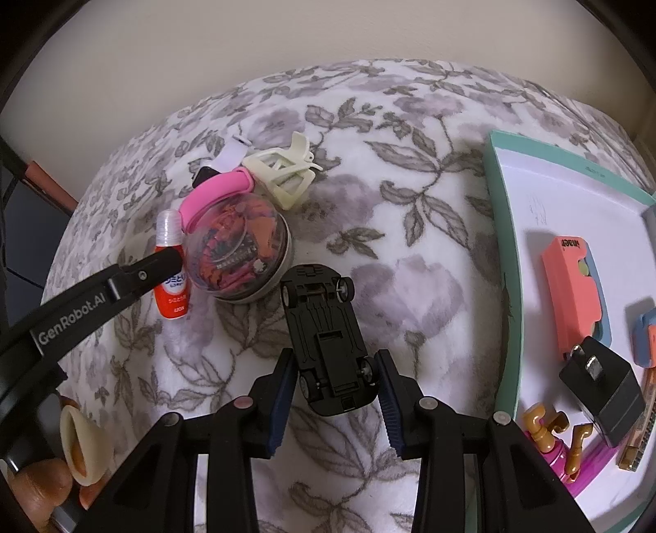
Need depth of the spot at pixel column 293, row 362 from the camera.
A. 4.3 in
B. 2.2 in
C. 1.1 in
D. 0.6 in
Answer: A
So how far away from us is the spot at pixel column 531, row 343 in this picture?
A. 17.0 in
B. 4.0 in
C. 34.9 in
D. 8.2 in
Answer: B
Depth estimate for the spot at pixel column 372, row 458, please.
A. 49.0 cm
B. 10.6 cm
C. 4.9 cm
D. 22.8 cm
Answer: B
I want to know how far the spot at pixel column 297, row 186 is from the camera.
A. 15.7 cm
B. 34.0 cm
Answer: A
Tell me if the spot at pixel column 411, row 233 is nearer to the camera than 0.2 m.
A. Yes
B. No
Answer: A
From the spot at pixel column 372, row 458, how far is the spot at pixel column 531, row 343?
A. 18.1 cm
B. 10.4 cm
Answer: B
